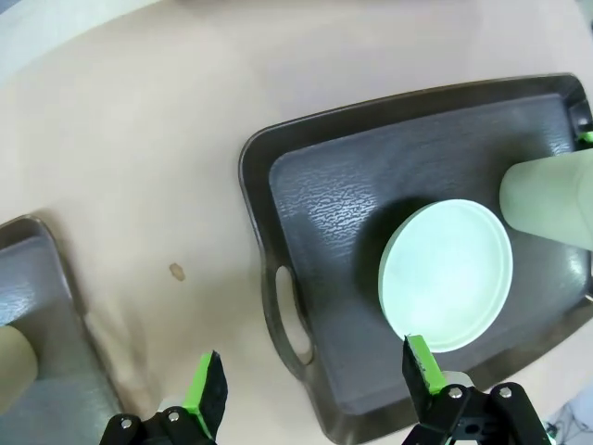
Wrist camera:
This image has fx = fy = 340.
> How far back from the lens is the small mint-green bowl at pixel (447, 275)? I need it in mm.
252 mm
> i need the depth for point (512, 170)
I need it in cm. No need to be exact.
26 cm
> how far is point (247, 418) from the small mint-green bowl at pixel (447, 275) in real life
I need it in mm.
220 mm
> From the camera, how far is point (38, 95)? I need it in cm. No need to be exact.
21 cm
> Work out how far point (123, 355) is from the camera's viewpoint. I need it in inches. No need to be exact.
10 in
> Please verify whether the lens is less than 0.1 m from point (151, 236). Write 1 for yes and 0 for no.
0
